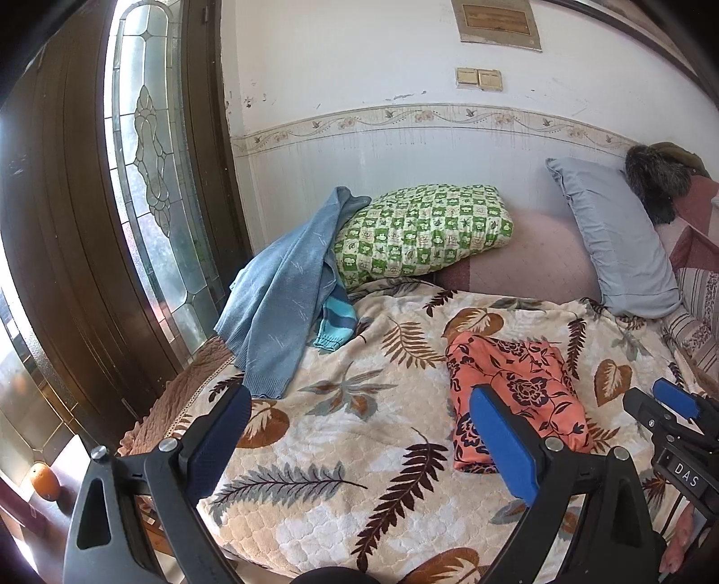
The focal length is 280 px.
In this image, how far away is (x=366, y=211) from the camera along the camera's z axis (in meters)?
0.79

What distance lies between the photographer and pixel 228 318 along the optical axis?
648 mm

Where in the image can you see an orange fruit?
[45, 481]

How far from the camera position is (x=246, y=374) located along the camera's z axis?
0.51 meters

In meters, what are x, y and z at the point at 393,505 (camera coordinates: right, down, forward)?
(0.046, 0.258, 0.293)

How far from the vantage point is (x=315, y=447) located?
1.241 ft

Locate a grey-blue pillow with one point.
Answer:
(616, 238)

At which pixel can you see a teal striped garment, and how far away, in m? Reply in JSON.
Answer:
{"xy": [335, 321], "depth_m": 0.655}

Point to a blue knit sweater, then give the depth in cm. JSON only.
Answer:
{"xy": [279, 306], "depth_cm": 63.5}

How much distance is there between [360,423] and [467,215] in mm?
572

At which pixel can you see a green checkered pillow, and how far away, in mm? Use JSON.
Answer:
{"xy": [423, 229], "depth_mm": 684}

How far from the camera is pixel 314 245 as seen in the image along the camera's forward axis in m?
0.68

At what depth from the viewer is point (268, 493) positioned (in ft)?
1.03

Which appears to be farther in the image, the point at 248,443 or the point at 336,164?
the point at 336,164

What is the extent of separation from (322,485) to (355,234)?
23.55 inches

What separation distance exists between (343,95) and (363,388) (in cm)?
103.4

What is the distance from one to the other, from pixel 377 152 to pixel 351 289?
1.919ft

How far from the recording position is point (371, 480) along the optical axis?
328mm

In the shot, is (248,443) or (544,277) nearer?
(248,443)

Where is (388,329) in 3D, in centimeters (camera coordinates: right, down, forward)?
(7.0, 4.7, 63.2)

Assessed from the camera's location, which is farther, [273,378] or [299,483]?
[273,378]

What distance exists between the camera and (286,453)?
372mm
